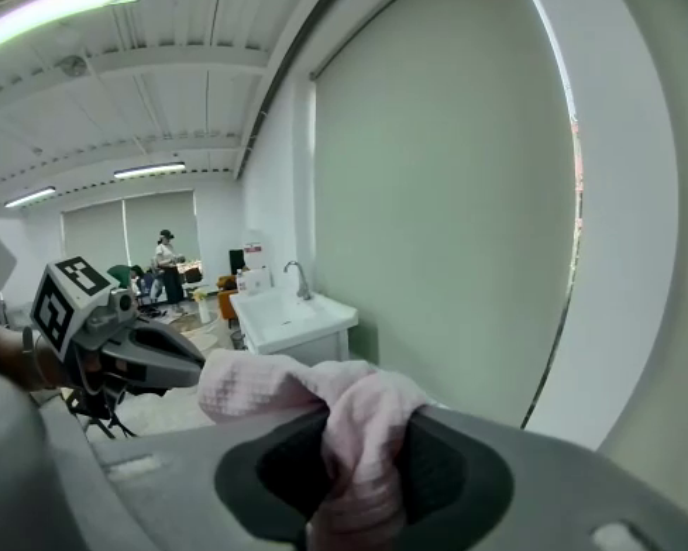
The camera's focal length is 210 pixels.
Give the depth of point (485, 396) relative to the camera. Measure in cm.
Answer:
66.3 cm
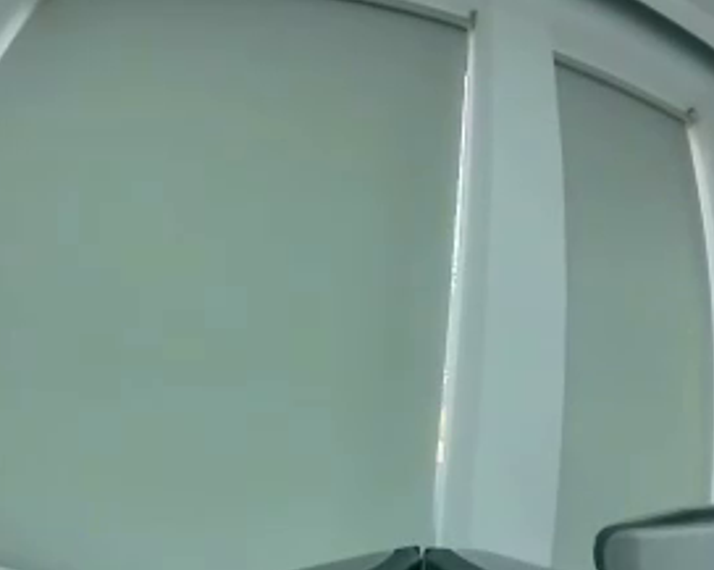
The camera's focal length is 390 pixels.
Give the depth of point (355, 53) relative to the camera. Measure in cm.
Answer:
125.8 cm
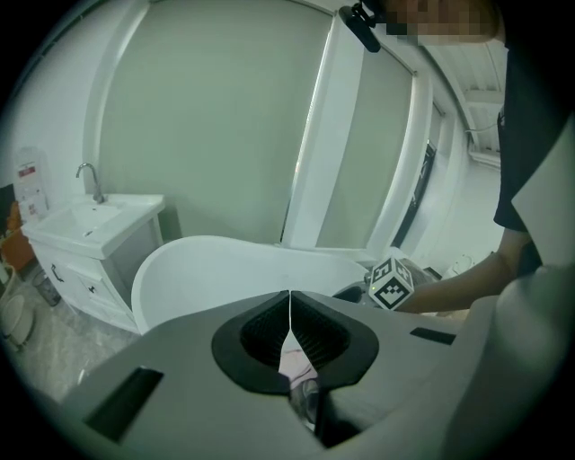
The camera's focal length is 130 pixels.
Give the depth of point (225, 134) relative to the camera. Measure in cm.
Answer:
70.9 cm
